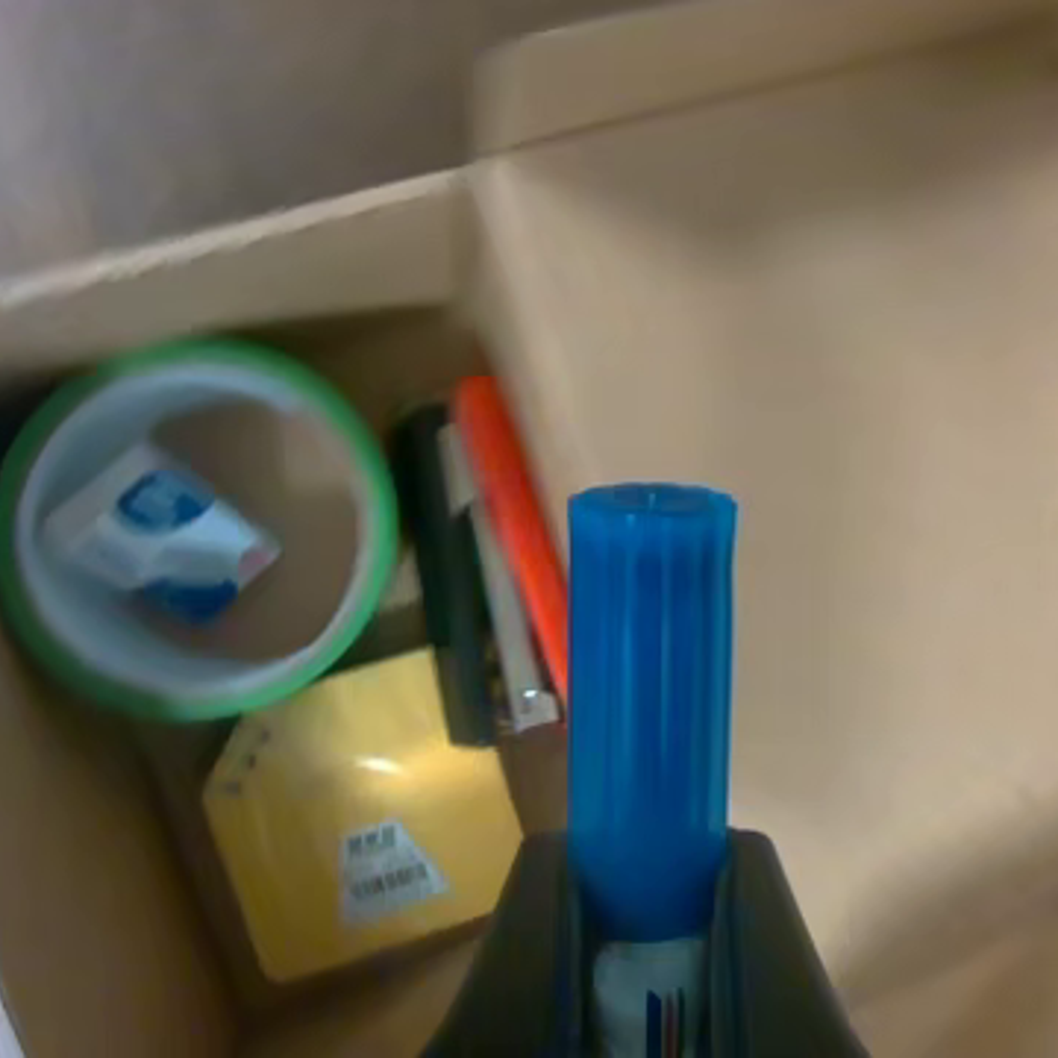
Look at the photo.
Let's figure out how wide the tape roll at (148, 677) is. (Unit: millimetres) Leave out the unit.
91
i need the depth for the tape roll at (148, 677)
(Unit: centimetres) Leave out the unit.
22.9
